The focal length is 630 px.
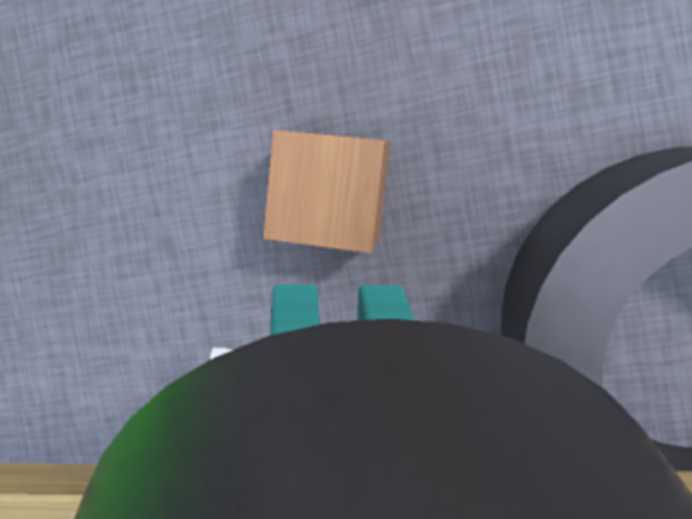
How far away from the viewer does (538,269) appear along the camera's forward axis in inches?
7.07

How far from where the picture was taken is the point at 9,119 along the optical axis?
229 mm

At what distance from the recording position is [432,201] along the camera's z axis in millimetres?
216

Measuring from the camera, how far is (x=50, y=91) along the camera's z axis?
0.23 metres

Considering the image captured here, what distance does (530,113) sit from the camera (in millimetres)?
207

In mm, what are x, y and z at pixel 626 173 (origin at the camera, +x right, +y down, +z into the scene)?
(76, -24, 182)

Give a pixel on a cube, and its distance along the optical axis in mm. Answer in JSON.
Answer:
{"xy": [326, 190], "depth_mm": 186}

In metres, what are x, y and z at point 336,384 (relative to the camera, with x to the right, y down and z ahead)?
(-0.001, 0.010, 0.054)

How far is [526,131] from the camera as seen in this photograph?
0.21m

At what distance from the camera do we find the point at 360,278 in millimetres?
223

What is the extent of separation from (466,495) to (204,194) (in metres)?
0.20

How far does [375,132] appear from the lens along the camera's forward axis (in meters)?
0.21
